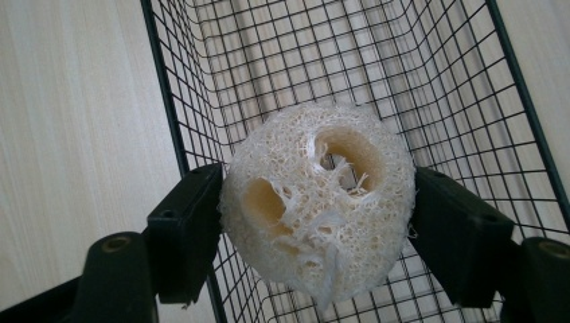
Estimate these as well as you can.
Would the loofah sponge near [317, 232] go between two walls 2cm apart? No
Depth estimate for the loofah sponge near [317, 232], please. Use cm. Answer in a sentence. Measured from the camera, the loofah sponge near [317, 232] is 7.9cm away.
